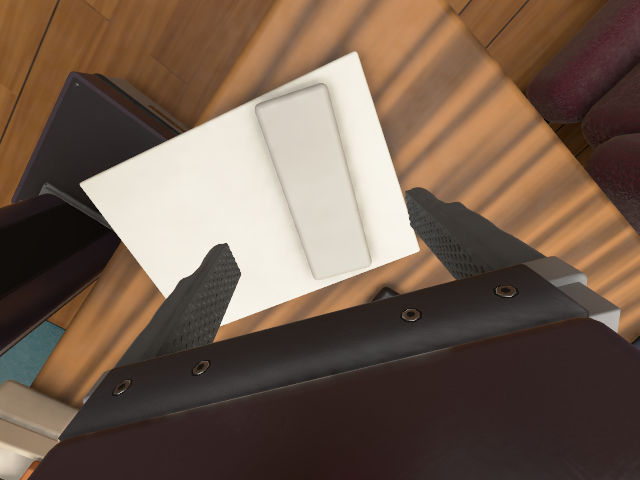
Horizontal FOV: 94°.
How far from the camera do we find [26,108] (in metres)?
0.965

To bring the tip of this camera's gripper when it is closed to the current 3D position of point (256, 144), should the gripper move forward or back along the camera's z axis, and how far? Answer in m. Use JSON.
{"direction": "forward", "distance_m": 0.087}

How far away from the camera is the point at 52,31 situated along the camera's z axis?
887 millimetres

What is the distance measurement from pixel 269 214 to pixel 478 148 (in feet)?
0.705

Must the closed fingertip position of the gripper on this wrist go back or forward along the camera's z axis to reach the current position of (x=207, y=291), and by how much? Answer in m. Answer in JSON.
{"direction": "back", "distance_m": 0.040}

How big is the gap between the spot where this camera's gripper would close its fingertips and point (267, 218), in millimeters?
127

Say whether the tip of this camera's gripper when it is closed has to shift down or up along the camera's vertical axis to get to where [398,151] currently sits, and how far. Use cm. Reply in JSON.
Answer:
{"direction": "up", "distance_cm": 8.3}

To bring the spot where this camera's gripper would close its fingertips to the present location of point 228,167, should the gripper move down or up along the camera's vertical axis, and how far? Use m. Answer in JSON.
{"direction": "up", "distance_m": 0.064}

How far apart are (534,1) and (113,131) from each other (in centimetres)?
125.0

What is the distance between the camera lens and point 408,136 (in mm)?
288

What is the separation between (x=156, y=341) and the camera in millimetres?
107

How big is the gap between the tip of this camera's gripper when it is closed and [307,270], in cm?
14.5

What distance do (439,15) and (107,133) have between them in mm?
840

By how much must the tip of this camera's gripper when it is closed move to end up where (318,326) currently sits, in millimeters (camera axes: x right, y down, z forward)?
(0, 24, -113)

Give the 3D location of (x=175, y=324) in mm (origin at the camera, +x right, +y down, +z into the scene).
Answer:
(-55, 32, 115)

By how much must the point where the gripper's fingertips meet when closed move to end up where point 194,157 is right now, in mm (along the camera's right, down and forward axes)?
(-114, -72, 90)

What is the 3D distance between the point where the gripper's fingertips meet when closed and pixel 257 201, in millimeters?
128

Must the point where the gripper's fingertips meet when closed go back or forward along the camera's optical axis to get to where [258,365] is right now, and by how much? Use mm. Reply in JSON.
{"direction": "back", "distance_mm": 119}

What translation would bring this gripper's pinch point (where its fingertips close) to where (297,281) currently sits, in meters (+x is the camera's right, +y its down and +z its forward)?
(-0.024, 0.049, 0.145)

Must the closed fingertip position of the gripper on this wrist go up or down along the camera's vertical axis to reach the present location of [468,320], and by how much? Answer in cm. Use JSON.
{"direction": "down", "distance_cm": 2.0}
